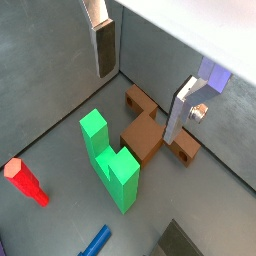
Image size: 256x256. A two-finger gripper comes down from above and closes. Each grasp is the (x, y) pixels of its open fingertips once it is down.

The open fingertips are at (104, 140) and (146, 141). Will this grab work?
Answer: No

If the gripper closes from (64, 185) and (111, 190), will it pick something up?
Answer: No

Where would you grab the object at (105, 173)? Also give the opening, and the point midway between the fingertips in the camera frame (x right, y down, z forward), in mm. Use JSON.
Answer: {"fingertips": [[81, 165], [123, 135]], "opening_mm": 76, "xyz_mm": [-34, 24, 247]}

